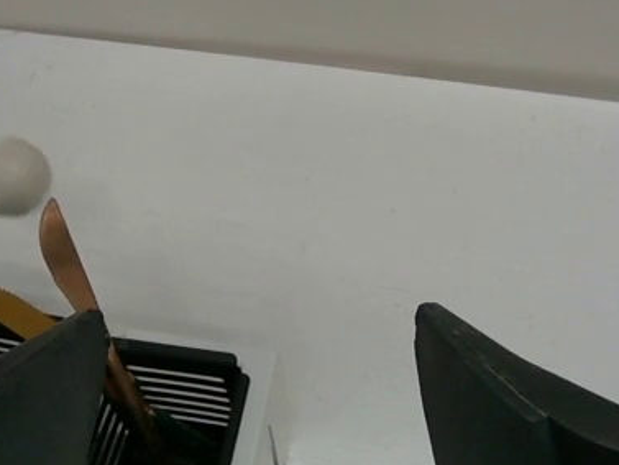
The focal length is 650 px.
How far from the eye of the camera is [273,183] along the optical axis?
1.750 feet

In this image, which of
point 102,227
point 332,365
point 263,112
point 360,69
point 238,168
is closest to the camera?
point 332,365

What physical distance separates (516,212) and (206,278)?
0.808ft

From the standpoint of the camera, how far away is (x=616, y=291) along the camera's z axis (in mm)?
472

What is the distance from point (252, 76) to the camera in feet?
2.003

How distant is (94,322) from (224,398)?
19.6cm

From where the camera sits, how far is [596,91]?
1.967 ft

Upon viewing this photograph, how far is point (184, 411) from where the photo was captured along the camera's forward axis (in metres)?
0.341

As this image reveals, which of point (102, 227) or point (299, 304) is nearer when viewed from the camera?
point (299, 304)

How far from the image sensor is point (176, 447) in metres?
0.349

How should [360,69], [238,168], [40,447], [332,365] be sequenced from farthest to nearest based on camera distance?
[360,69], [238,168], [332,365], [40,447]

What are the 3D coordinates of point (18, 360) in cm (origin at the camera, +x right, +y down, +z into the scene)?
(-4.9, 2.1, 10.6)

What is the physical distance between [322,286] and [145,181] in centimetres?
17.8

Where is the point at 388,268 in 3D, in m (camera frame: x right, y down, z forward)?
(0.058, 0.027, 0.484)

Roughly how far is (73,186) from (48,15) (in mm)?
216

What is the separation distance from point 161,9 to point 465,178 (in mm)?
322

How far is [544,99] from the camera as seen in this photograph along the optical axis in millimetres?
589

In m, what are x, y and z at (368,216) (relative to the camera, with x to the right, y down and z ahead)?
(0.046, -0.013, 0.513)

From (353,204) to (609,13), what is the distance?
0.858 ft

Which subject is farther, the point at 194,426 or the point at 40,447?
the point at 194,426

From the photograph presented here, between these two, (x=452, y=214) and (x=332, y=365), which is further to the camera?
(x=452, y=214)

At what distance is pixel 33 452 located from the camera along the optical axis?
10.3 cm

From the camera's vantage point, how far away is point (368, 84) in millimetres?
603
